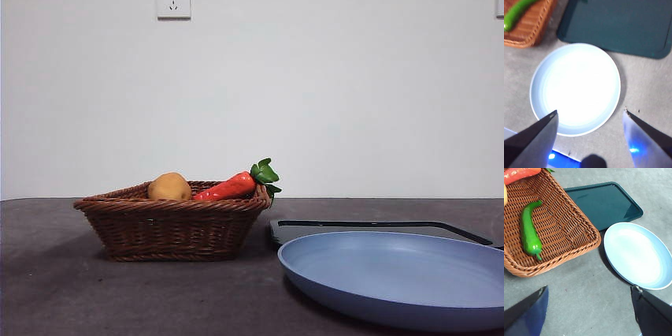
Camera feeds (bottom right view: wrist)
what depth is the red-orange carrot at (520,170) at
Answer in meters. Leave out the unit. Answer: 0.421
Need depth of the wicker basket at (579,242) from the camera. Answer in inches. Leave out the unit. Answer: 16.2
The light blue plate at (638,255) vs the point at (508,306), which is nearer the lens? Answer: point at (508,306)
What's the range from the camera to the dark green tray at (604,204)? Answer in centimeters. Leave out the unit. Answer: 56.1
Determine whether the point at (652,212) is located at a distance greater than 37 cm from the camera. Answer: Yes.
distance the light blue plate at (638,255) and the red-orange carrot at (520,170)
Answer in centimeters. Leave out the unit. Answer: 34.6
